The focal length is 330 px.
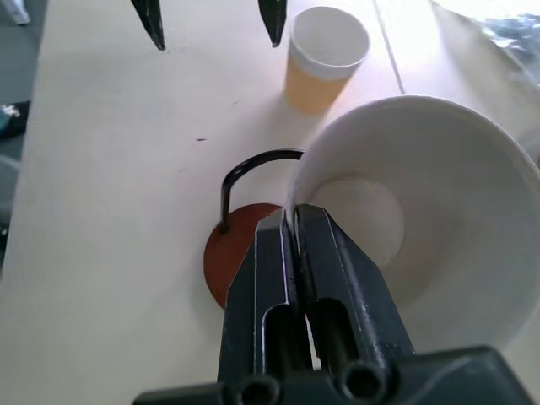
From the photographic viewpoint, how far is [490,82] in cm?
41.0

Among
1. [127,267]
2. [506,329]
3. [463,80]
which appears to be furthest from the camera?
[463,80]

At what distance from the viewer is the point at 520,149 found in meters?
0.09

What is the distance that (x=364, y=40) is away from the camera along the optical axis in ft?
0.98

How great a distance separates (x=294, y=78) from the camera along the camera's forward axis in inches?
12.44

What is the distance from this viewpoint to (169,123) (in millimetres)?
319

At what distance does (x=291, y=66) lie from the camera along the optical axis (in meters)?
0.31

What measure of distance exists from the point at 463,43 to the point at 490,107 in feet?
0.33

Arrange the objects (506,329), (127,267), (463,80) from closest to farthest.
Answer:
(506,329)
(127,267)
(463,80)

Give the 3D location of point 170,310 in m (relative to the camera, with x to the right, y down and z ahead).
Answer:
(-0.073, 0.084, 0.257)

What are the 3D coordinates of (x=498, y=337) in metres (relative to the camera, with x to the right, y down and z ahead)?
(0.063, 0.037, 0.089)

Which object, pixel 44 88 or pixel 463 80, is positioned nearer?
pixel 44 88

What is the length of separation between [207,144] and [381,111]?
0.803ft

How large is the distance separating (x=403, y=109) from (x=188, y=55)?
0.32 meters

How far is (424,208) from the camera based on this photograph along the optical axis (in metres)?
0.13

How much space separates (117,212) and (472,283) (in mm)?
257

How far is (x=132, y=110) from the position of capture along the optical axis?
31.7 centimetres

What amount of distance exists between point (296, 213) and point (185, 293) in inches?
8.06

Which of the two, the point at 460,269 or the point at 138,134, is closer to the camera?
the point at 460,269

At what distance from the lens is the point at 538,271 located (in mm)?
88

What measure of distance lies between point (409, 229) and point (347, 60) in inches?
8.76

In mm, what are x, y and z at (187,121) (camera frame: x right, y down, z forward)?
(-76, -79, 325)

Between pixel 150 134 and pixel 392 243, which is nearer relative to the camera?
pixel 392 243
